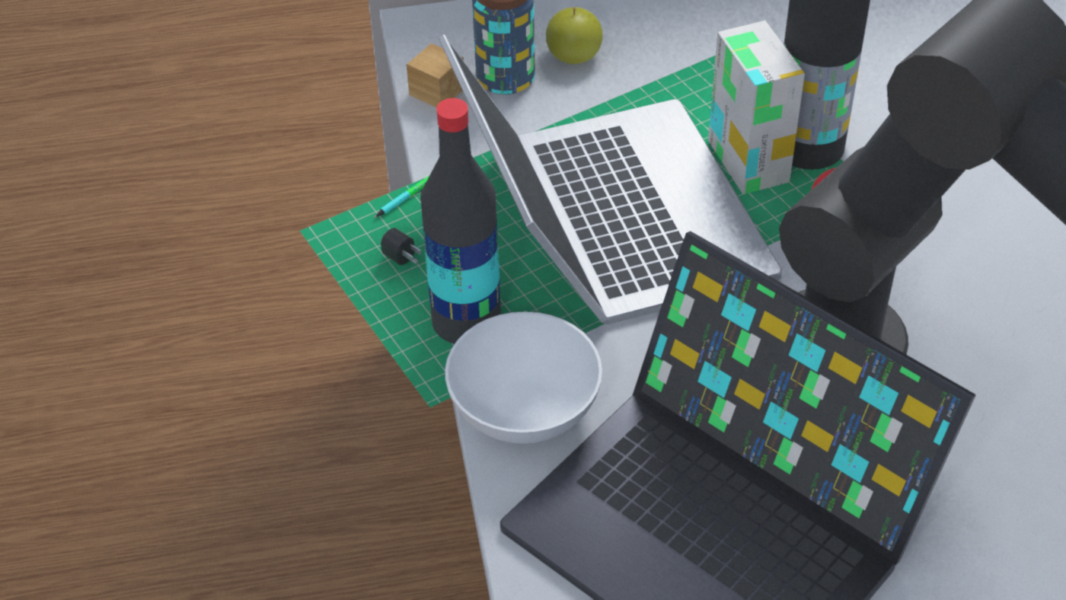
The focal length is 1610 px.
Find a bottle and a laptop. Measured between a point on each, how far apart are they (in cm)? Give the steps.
Bottle: at (459, 231), depth: about 160.6 cm
Laptop: at (748, 453), depth: about 159.8 cm
Offset in the image plane: about 36.1 cm
Depth offset = 160.6 - 159.8 = 0.8 cm
Distance = sqrt(offset in the image plane^2 + depth offset^2) = sqrt(36.1^2 + 0.8^2) = 36.1 cm
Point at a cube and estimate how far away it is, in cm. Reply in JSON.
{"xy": [432, 76], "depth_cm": 196.2}
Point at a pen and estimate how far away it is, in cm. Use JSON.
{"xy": [401, 198], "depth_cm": 187.8}
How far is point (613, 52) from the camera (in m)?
2.065
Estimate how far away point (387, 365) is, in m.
2.651
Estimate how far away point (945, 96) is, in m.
1.324
